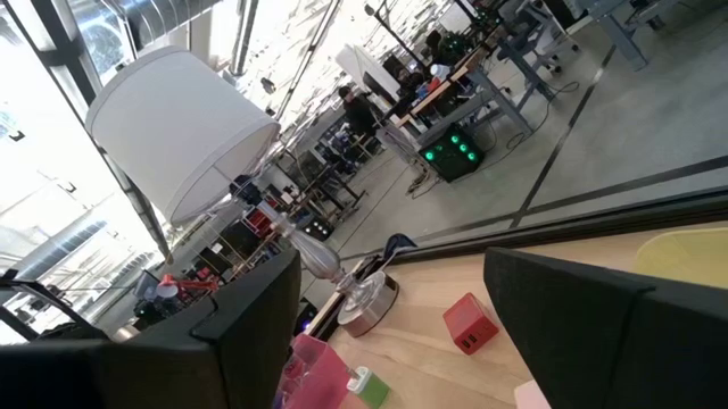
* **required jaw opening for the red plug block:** 2.1 in
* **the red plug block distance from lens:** 15.5 in
